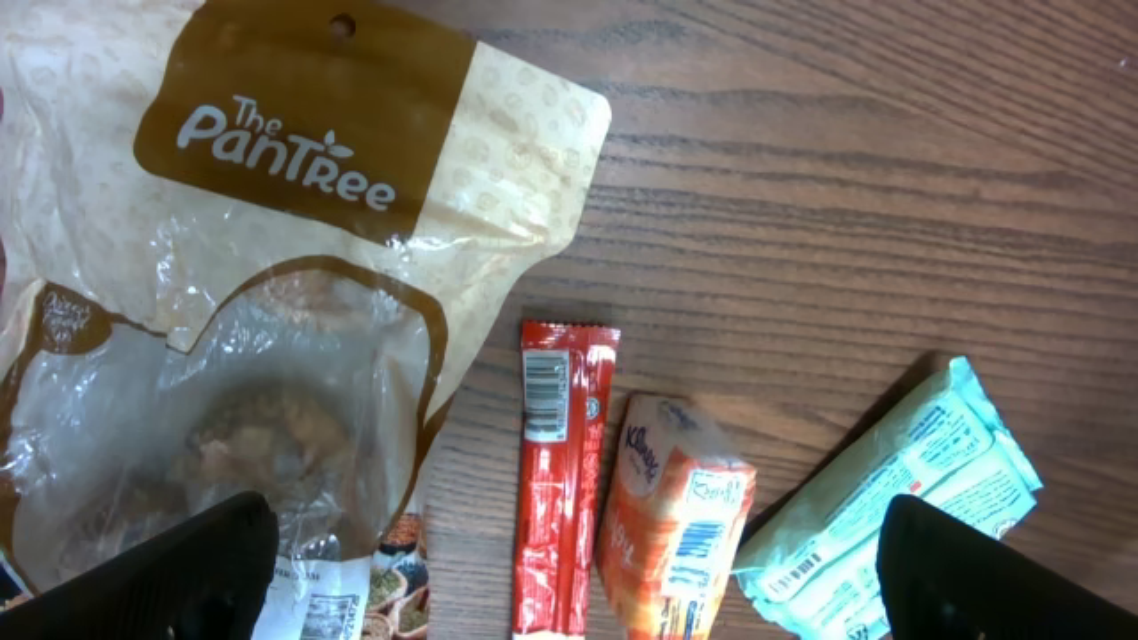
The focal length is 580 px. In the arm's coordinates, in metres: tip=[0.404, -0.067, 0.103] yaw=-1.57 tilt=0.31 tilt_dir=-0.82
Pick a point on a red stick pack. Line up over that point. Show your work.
Red stick pack: at (566, 352)
Where the gripper would land: (494, 343)
Offset right in the image ≈ 0.023 m
Offset up in the image ≈ -0.002 m
Image right, in the arm's axes = (cos(yaw), sin(yaw)) = (cos(-1.57), sin(-1.57)) = (0.001, -1.000)
Image up, in the arm's axes = (-sin(yaw), cos(yaw)) = (1.000, 0.001)
Move = offset right × image right + offset up × image up = 0.023 × (0.001, -1.000) + (-0.002) × (1.000, 0.001) = (-0.002, -0.023) m
New position = tip + move = (0.404, -0.067) + (-0.002, -0.023) = (0.402, -0.090) m
Length of the move = √((-0.002)² + (-0.023)²) = 0.023 m
Lined up before moving (within 0.02 m)? 0.023 ≥ 0.02, so no
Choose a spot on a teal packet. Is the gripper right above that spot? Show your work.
Teal packet: at (937, 454)
Where the gripper would land: (494, 343)
Offset right in the image ≈ 0.169 m
Offset up in the image ≈ -0.048 m
Image right, in the arm's axes = (cos(yaw), sin(yaw)) = (cos(-1.57), sin(-1.57)) = (0.001, -1.000)
Image up, in the arm's axes = (-sin(yaw), cos(yaw)) = (1.000, 0.001)
Move = offset right × image right + offset up × image up = 0.169 × (0.001, -1.000) + (-0.048) × (1.000, 0.001) = (-0.048, -0.169) m
New position = tip + move = (0.404, -0.067) + (-0.048, -0.169) = (0.356, -0.236) m
Length of the move = √((-0.048)² + (-0.169)²) = 0.176 m
Lined up (within 0.02 m)? 0.176 ≥ 0.02, so no
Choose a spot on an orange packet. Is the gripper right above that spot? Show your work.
Orange packet: at (681, 495)
Where the gripper would land: (494, 343)
Offset right in the image ≈ 0.049 m
Offset up in the image ≈ -0.036 m
Image right, in the arm's axes = (cos(yaw), sin(yaw)) = (cos(-1.57), sin(-1.57)) = (0.001, -1.000)
Image up, in the arm's axes = (-sin(yaw), cos(yaw)) = (1.000, 0.001)
Move = offset right × image right + offset up × image up = 0.049 × (0.001, -1.000) + (-0.036) × (1.000, 0.001) = (-0.036, -0.049) m
New position = tip + move = (0.404, -0.067) + (-0.036, -0.049) = (0.368, -0.116) m
Length of the move = √((-0.036)² + (-0.049)²) = 0.061 m
Lined up (within 0.02 m)? 0.061 ≥ 0.02, so no
